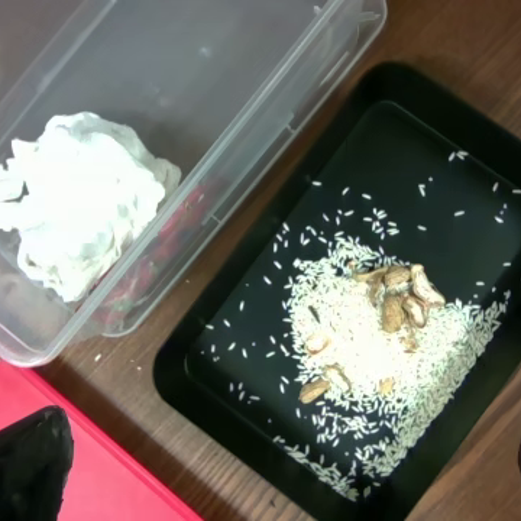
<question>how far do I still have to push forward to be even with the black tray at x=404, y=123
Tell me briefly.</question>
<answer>276 mm ahead.</answer>
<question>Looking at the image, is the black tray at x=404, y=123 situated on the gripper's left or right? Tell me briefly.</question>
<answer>My answer: right.</answer>
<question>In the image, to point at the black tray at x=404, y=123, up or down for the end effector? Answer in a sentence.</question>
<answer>Head up to aim at the black tray at x=404, y=123.</answer>
